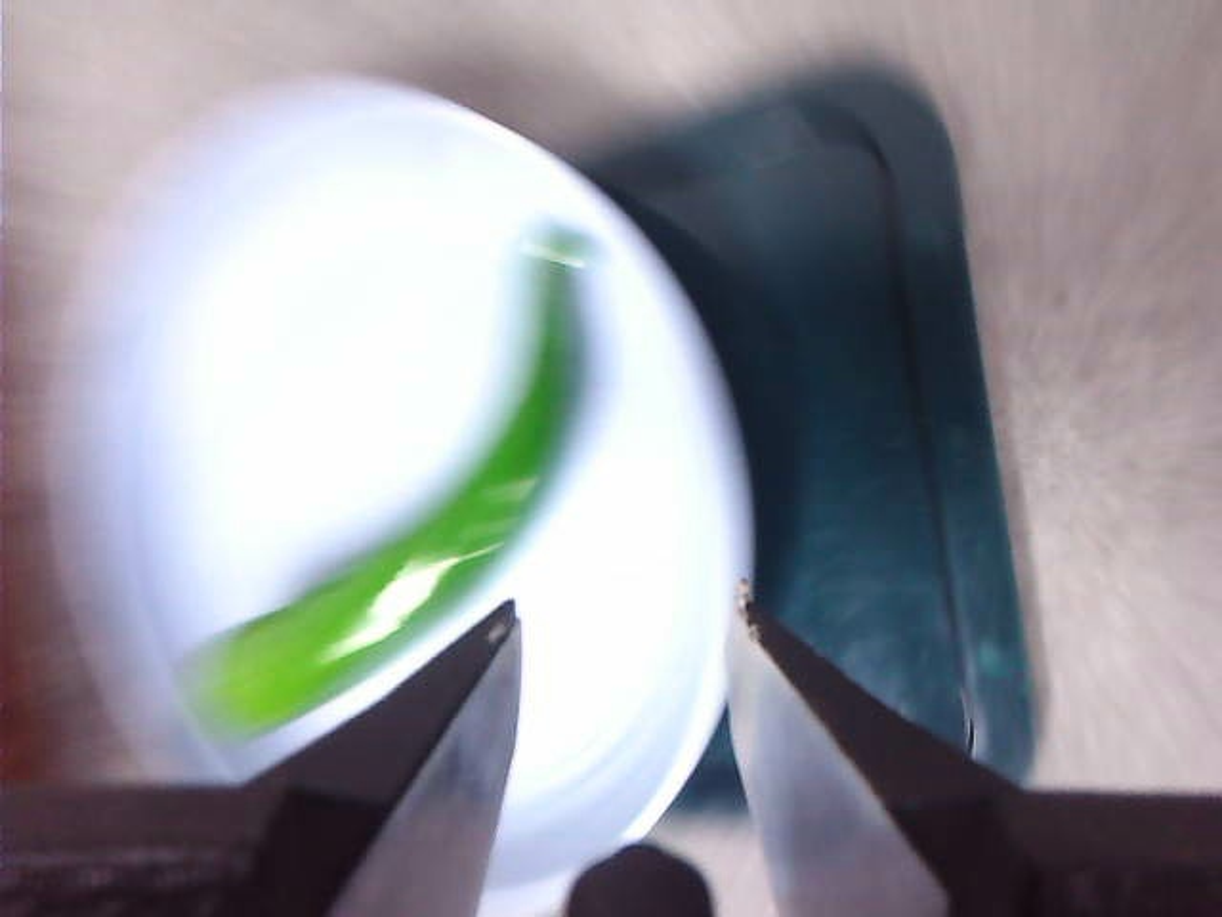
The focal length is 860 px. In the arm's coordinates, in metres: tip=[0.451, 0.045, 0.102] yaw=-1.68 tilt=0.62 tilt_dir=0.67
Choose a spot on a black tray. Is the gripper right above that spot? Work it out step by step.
Black tray: pixel (799, 211)
Going straight down, the gripper lands at: (784, 607)
Offset right in the picture ≈ 0.007 m
Offset up in the picture ≈ 0.085 m
Picture right, in the arm's axes = (cos(yaw), sin(yaw)) = (cos(-1.68), sin(-1.68)) = (-0.109, -0.994)
Picture up, in the arm's axes = (-sin(yaw), cos(yaw)) = (0.994, -0.109)
Move = offset right × picture right + offset up × picture up = 0.007 × (-0.109, -0.994) + 0.085 × (0.994, -0.109) = (0.084, -0.016) m
New position = tip + move = (0.451, 0.045) + (0.084, -0.016) = (0.535, 0.029) m
Length of the move = √(0.084² + (-0.016)²) = 0.086 m
Lined up (within 0.02 m)? 0.086 ≥ 0.02, so no
